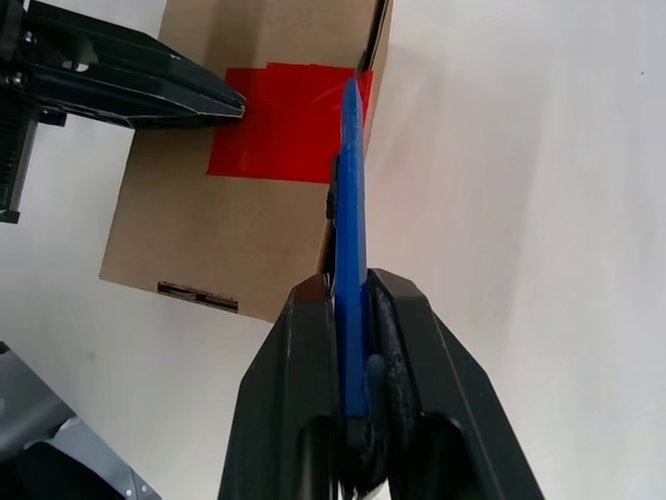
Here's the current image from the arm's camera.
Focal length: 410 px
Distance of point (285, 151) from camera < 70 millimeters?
No

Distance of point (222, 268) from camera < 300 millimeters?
Yes

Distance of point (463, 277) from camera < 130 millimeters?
No

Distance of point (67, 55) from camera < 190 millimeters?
Yes

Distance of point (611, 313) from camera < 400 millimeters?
Yes

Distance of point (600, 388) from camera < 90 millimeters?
No

